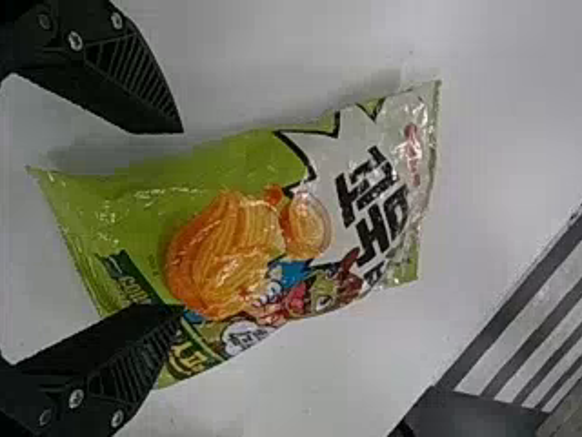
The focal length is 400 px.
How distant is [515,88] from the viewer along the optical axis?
333mm

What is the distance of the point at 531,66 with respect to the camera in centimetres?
33.0

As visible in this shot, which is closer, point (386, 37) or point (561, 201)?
point (386, 37)

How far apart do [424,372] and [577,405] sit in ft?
21.06

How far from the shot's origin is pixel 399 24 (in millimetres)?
258

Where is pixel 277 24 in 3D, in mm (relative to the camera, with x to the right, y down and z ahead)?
(-8, -117, 238)

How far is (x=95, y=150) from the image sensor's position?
0.802 feet

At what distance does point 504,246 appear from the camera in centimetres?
46.1

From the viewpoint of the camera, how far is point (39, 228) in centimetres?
25.0

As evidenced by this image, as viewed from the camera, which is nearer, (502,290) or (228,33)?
(228,33)

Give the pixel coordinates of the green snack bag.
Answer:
[244, 228]

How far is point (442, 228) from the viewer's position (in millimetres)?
385

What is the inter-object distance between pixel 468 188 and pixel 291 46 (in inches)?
8.87

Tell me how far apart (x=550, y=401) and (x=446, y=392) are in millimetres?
3012

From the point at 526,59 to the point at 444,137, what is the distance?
0.326 feet

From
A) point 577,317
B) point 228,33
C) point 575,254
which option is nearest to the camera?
point 228,33

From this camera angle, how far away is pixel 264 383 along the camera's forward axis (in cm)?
37.4

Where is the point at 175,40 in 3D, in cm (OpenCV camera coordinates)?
(-6.5, -10.0, 22.6)
